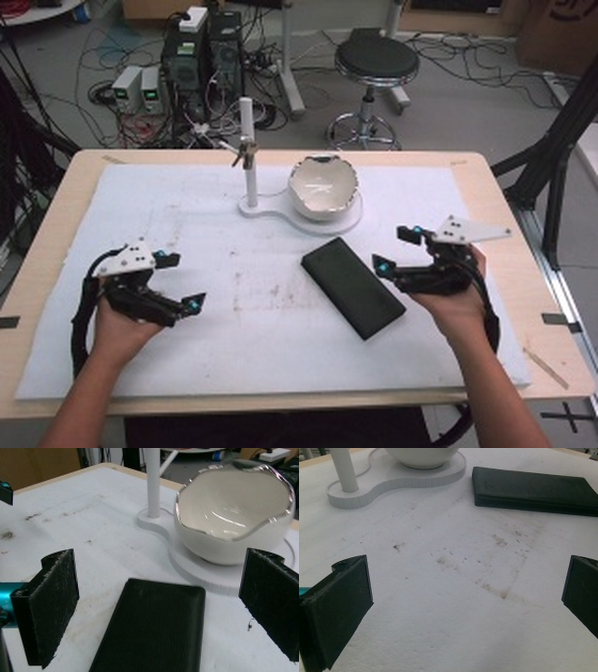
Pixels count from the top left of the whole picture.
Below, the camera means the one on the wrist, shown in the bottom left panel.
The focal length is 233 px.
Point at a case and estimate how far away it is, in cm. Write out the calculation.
Pixel: (150, 635)
Edges: (102, 640), (199, 649)
Span in pixels = sqrt((199 - 102)**2 + (649 - 640)**2) = 97 px
Real span ~ 8.9 cm
Distance from the camera = focal length * real span / span in pixels = 233 * 8.9 / 97 = 21.4 cm
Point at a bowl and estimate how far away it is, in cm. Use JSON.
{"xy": [235, 516], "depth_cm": 30.4}
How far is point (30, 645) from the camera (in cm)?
7.1
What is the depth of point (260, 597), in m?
0.094
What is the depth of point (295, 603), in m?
0.073
